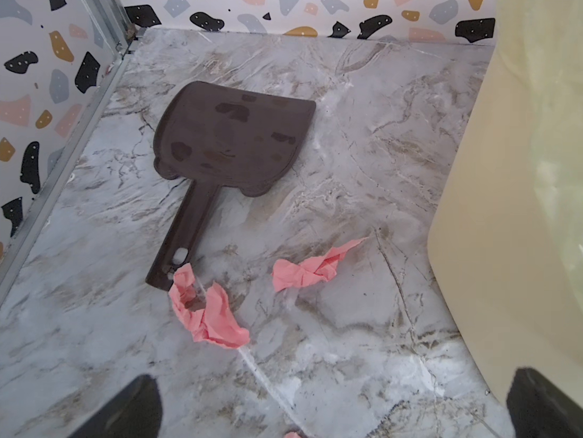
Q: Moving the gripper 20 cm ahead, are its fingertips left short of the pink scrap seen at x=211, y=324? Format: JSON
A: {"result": false}
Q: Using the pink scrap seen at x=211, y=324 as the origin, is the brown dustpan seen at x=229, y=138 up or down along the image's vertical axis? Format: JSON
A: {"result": "up"}
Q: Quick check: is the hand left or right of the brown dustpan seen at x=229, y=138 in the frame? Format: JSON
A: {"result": "right"}
